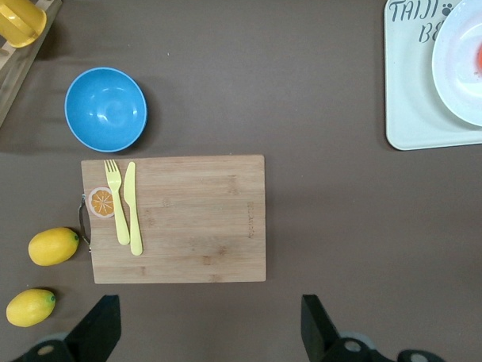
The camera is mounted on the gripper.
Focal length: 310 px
The distance separating the yellow knife at (133, 207) from the fingertips is 428 millimeters.
